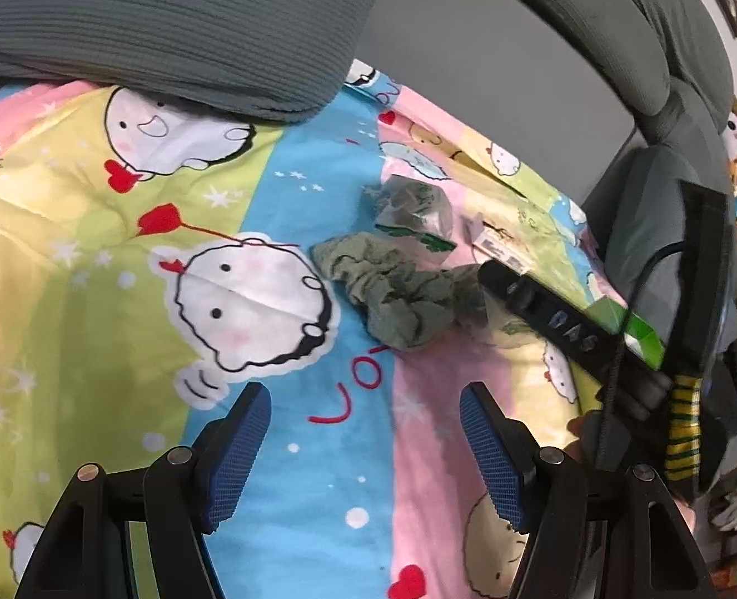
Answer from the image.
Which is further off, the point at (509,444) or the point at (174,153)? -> point at (174,153)
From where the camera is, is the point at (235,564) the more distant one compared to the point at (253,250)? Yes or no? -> no
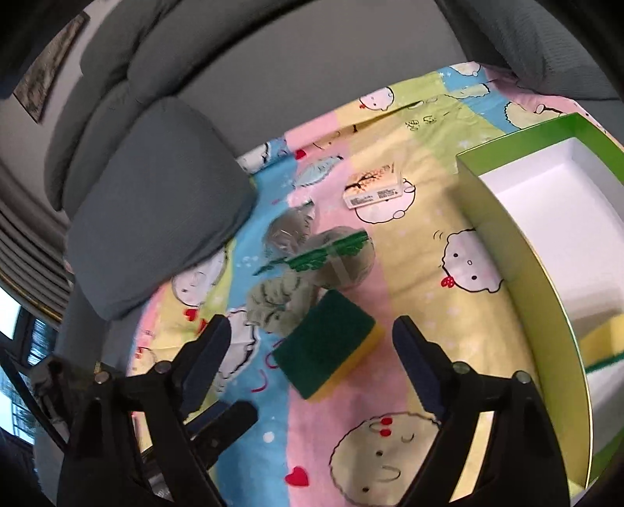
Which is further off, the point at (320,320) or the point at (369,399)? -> point at (320,320)
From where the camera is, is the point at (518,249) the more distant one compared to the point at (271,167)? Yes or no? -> no
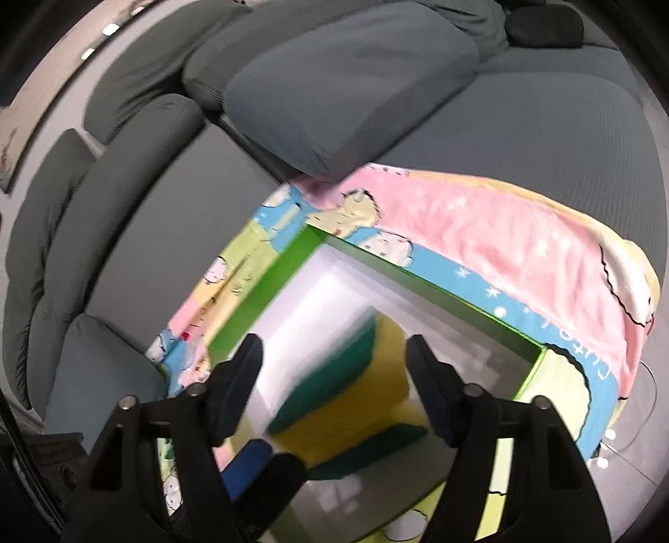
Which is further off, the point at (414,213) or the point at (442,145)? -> point at (442,145)
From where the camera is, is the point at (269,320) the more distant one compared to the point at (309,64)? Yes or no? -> no
